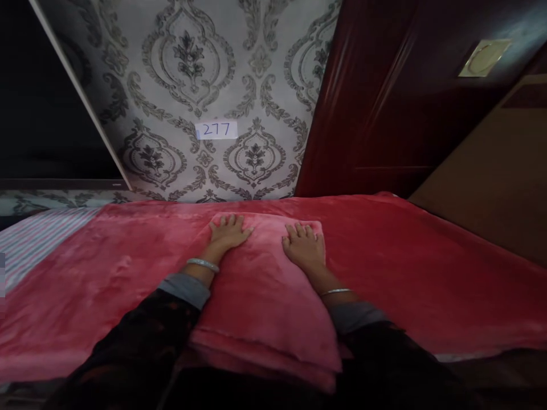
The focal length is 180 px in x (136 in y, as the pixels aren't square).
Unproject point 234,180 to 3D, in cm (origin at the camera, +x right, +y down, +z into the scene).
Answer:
(-14.8, -12.3, 68.8)

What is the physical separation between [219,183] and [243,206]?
0.488ft

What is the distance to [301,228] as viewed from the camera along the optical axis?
0.542m

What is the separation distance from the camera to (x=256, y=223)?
526 mm

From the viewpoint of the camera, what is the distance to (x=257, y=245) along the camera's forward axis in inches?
17.62

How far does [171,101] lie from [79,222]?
0.586m

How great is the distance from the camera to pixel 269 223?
53.4cm

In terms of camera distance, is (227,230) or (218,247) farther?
(227,230)

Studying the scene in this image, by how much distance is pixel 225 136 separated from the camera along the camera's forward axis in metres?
0.561

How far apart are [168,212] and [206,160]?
0.277m

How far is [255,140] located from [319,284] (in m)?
0.549

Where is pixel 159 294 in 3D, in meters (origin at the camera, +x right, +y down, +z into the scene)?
(-0.174, 0.181, 0.256)

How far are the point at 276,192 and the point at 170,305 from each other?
61.8 cm

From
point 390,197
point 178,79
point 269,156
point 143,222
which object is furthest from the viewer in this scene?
point 390,197

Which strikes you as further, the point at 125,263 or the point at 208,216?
the point at 208,216

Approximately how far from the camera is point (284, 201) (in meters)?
0.744

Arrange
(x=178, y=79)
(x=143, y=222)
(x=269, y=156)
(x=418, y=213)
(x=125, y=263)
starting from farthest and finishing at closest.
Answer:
(x=418, y=213) > (x=269, y=156) > (x=143, y=222) > (x=178, y=79) > (x=125, y=263)

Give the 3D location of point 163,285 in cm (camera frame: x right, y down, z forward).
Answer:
(-17.8, 17.2, 27.2)

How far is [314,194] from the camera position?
0.795 metres

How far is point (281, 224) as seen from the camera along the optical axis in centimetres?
54.5

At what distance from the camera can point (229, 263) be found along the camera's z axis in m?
0.383

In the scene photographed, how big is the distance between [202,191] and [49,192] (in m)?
0.573

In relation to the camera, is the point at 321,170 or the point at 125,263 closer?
the point at 125,263
